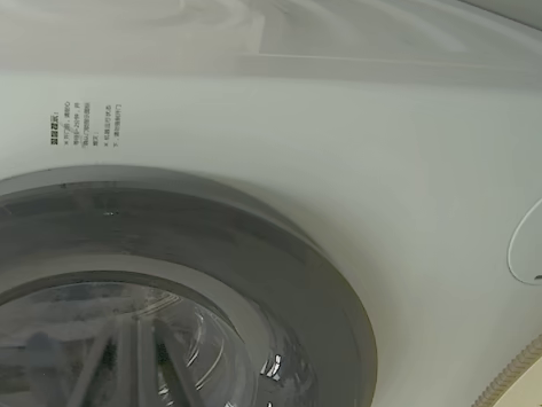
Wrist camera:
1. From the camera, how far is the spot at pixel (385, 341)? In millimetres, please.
Looks like 516 millimetres.
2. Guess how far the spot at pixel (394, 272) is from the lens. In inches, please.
The depth is 18.7 inches.
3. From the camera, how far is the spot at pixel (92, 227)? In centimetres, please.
Roughly 34.3 centimetres from the viewpoint.
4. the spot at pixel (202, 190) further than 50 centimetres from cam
no
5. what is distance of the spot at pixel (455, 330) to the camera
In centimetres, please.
It's roughly 52.9 centimetres from the lens.
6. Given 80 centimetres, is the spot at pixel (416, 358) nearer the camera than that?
yes
